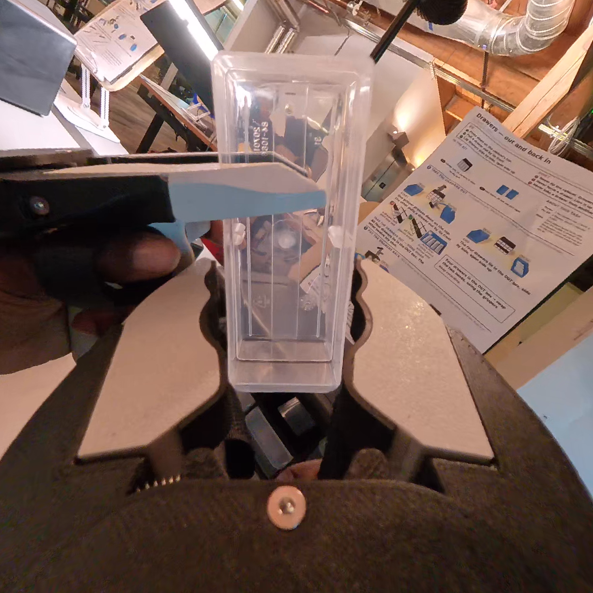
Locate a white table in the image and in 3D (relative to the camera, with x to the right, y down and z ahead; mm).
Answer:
(3, 130), at (-622, -354, 656)

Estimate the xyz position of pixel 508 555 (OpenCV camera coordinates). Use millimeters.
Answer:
(29, 36, 48)

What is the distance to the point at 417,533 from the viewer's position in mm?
49

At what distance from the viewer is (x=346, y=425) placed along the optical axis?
0.08 m

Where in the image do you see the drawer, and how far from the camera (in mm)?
(288, 104), 115 mm

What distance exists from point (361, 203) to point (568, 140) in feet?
13.50

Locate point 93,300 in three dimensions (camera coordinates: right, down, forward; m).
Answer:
(-0.073, 0.001, 0.114)

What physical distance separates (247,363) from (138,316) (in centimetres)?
6.1

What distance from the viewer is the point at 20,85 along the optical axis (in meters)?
0.73

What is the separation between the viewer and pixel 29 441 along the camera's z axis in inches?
2.44

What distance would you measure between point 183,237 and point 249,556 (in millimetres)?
101

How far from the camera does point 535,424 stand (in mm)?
69

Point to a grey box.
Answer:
(19, 62)

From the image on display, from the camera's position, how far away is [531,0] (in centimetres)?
206.5

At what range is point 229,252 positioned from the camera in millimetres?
125

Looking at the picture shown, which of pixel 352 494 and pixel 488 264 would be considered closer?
pixel 352 494

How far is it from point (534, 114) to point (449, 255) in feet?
8.36

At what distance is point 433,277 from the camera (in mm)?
531
